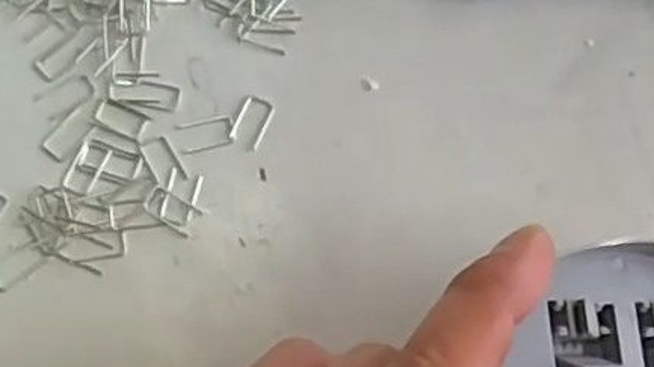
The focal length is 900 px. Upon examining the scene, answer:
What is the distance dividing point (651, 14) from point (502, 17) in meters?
0.045

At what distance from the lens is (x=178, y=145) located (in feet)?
0.824

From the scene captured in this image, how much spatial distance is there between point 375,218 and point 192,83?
65 mm

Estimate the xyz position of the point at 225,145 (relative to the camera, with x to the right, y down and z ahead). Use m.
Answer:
(-0.029, -0.011, 0.253)

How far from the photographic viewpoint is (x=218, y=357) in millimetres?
235

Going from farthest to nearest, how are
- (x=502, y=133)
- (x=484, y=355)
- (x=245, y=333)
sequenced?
(x=502, y=133) → (x=245, y=333) → (x=484, y=355)

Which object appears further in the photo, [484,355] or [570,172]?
[570,172]

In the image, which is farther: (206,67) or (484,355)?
(206,67)

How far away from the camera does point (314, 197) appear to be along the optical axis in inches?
9.83

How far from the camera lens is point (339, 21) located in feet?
0.878

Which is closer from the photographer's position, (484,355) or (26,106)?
(484,355)

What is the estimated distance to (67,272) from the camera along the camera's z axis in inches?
9.34

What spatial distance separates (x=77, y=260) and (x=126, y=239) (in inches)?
0.56

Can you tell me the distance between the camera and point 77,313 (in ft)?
0.771

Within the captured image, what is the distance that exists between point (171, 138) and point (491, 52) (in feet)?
0.319

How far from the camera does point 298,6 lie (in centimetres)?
26.8

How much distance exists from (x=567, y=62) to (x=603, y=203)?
1.71 inches

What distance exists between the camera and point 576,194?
0.845ft

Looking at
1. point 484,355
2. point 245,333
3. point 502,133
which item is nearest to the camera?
point 484,355

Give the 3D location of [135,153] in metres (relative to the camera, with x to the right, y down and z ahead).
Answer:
(-0.054, -0.009, 0.250)

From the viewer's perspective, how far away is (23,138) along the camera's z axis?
9.76 inches

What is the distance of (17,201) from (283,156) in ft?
0.245

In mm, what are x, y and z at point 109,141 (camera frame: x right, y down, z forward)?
(-61, -12, 250)
